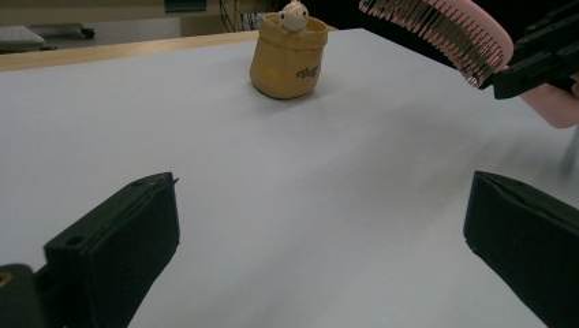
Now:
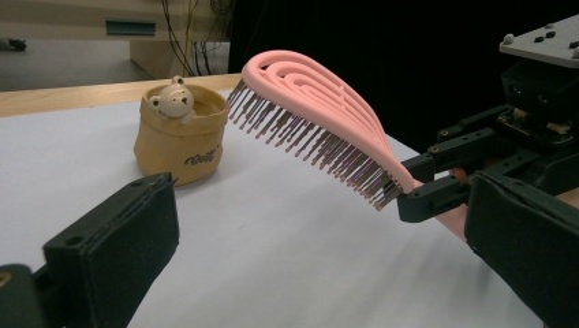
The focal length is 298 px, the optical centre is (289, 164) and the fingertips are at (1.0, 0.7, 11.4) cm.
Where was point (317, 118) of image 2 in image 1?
out of view
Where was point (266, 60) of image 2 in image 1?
out of view
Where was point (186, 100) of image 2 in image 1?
[305, 14]
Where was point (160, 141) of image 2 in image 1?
[279, 56]
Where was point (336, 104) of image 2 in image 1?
out of view
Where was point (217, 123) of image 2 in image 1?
[322, 41]
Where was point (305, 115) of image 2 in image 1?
out of view
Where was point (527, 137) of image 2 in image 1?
out of view
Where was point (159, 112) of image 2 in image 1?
[281, 27]
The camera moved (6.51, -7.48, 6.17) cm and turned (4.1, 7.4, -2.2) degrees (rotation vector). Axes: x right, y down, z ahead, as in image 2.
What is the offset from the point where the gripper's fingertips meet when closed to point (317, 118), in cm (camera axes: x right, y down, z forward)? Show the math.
Match in image 1: out of view, so can't triangulate
Depth ≈ 13.5 cm
Right of the camera = (x - centre x) × depth / focal length = (317 - 289) × 13.5 / 298 = 1.3 cm
Down from the camera = (y - centre y) × depth / focal length = (118 - 164) × 13.5 / 298 = -2.1 cm
From the fingertips = (right, down, depth) - fingertips = (1.3, -2.1, 13.5) - (1.0, 0.7, 11.4) = (0.3, -2.8, 2.1) cm
Between the fingers? no
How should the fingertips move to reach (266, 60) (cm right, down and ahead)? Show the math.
Match in image 1: out of view, so can't triangulate
Depth ≈ 15.3 cm
Right of the camera = (x - centre x) × depth / focal length = (266 - 289) × 15.3 / 298 = -1.2 cm
Down from the camera = (y - centre y) × depth / focal length = (60 - 164) × 15.3 / 298 = -5.3 cm
From the fingertips = (right, down, depth) - fingertips = (-1.2, -5.3, 15.3) - (1.0, 0.7, 11.4) = (-2.2, -6.0, 3.9) cm
Between the fingers? no
